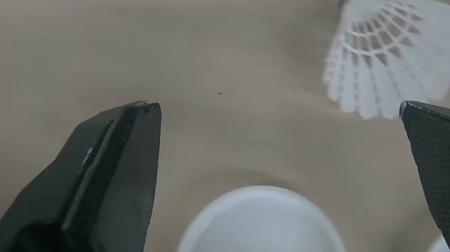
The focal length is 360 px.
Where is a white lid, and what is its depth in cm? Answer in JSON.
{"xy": [261, 240], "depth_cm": 13.8}
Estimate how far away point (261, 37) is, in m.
0.207
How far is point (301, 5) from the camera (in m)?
0.220
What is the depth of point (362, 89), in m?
0.169
